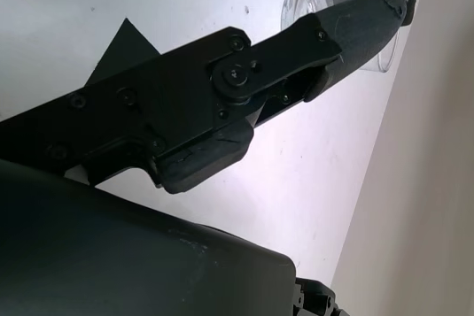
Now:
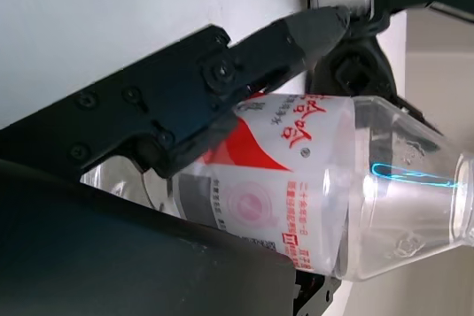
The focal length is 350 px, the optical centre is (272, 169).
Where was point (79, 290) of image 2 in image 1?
on the gripper
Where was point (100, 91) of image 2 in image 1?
on the gripper
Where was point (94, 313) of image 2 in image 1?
on the gripper
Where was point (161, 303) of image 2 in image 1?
on the gripper
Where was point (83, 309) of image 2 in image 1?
on the gripper
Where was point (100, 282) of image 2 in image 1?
on the gripper
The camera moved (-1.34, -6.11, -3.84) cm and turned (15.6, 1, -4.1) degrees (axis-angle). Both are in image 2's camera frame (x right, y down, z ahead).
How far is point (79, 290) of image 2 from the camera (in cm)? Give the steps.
Same point in image 1: it moves with the camera, so can't triangulate
Depth by eye ≈ 5.2 cm
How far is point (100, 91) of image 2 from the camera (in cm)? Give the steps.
Same point in image 1: it moves with the camera, so can't triangulate
Depth by eye ≈ 6.9 cm
